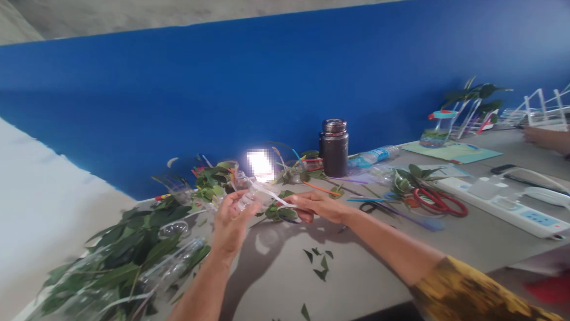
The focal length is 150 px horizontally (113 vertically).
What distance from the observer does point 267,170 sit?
1.829ft

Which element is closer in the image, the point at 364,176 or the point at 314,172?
the point at 364,176

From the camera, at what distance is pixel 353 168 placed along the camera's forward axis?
594mm

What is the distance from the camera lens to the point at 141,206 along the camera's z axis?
560mm

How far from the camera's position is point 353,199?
0.457 metres

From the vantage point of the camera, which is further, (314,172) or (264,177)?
(314,172)

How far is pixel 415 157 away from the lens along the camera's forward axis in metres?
0.608

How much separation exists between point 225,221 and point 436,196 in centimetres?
52.1

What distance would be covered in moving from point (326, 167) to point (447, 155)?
47.3 centimetres

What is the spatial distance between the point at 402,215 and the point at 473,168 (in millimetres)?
392

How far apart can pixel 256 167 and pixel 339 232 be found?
1.137ft

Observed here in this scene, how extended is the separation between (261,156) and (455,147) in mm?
787

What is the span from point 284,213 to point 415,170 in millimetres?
451

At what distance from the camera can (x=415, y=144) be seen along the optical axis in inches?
27.61

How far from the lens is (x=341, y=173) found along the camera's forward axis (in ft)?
1.822

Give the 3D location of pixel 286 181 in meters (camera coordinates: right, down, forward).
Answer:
(0.007, 0.105, 0.584)

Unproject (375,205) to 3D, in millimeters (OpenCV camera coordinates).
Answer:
(245, 162, 425)

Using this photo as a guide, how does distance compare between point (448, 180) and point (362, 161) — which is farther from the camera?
point (362, 161)

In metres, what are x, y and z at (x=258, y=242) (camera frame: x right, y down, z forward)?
(-0.064, 0.262, 0.384)

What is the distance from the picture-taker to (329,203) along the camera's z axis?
0.304 metres

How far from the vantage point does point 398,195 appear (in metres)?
0.440
